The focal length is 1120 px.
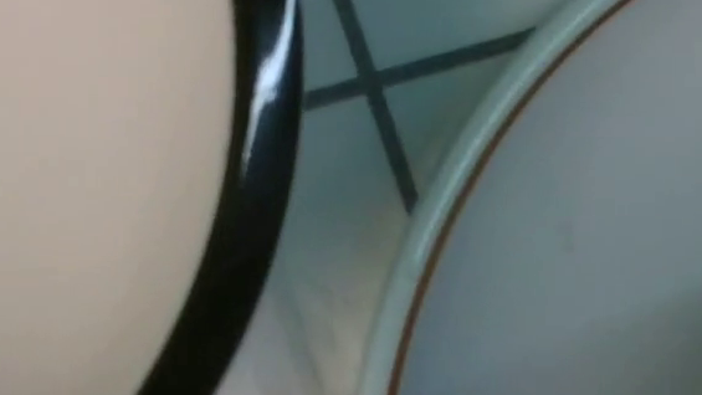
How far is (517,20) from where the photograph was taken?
0.149 meters

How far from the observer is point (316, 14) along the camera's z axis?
0.141 m

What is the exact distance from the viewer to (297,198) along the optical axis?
138mm

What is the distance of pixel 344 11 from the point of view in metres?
0.143

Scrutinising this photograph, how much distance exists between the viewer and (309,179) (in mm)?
139

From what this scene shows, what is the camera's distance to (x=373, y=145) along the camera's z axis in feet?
0.465

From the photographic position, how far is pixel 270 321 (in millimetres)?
136
